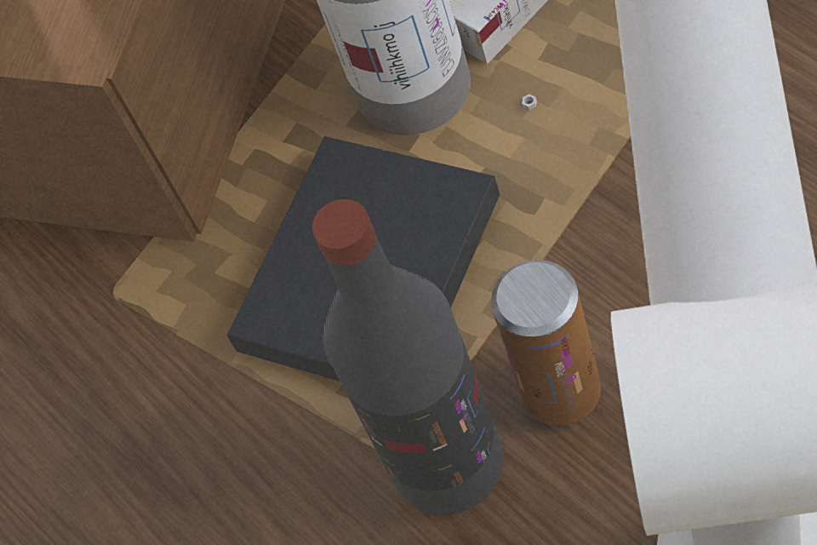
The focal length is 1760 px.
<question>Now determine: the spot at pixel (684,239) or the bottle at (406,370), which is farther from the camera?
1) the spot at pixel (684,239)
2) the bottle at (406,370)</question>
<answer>2</answer>
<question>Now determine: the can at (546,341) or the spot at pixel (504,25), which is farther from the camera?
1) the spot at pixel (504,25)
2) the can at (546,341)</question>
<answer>1</answer>
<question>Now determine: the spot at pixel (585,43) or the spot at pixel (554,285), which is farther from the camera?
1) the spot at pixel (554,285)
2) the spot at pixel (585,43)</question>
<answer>2</answer>
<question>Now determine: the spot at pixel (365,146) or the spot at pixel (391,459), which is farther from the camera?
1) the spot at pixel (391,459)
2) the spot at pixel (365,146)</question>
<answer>2</answer>
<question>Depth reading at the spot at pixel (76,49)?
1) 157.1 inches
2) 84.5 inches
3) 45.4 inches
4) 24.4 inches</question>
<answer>3</answer>
